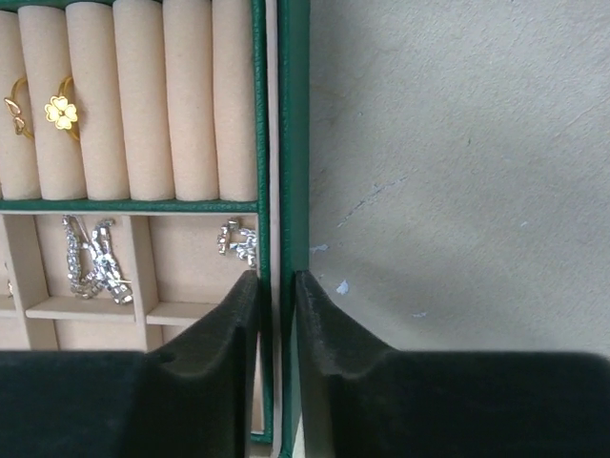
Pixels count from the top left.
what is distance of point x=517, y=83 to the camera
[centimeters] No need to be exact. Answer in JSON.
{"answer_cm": 16}
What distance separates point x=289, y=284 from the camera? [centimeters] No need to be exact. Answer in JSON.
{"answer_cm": 14}
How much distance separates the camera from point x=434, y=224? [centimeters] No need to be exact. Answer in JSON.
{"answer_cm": 18}
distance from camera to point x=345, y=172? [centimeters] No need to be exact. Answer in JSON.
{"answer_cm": 18}
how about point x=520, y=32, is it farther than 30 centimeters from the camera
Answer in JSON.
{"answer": false}
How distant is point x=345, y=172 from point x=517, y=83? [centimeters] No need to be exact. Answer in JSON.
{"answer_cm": 7}
